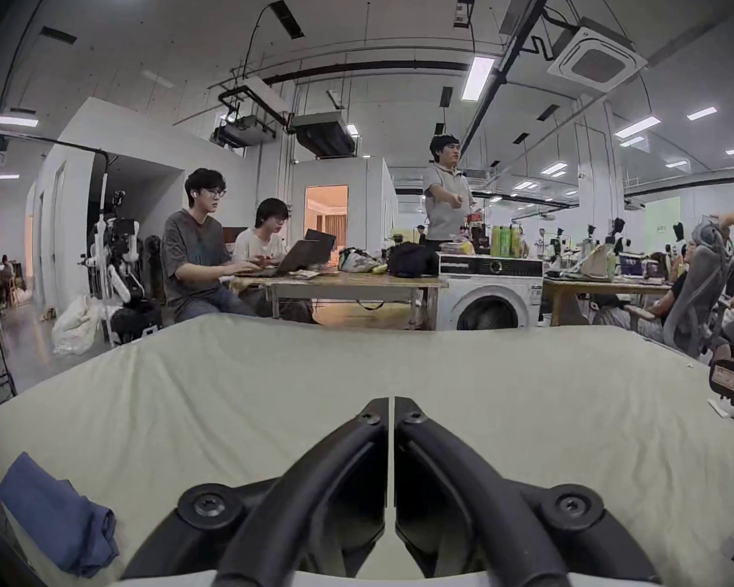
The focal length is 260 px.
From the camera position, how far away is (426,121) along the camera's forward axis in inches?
257.75

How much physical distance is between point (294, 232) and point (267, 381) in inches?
242.44

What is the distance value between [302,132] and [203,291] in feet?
15.439

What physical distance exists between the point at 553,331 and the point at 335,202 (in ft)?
20.576

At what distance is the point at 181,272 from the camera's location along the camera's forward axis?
1119mm

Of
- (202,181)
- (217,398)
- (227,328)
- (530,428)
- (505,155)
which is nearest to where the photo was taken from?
(530,428)

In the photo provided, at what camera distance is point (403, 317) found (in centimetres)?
156.3

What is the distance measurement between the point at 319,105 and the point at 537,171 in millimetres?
6920

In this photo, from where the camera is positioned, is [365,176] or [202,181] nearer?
[202,181]

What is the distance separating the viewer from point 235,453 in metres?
0.315

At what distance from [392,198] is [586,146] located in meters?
5.633

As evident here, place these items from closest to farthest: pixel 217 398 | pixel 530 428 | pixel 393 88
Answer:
pixel 530 428 → pixel 217 398 → pixel 393 88

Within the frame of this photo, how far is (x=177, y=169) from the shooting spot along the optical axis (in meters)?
3.506

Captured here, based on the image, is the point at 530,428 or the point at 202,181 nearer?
the point at 530,428

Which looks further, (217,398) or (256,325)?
(256,325)

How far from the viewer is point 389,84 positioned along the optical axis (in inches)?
198.22

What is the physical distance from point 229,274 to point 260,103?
441.3cm

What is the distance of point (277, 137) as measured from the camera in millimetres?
5265

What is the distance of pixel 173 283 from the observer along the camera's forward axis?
1159 mm

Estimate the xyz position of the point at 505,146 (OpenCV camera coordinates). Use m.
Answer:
(4.603, -4.969, 6.923)

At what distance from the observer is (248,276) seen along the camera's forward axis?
1141 mm

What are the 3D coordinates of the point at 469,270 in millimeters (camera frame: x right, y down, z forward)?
(509, -112, 1209)

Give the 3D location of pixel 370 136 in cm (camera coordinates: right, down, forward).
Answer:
(2.5, -489.9, 709.1)
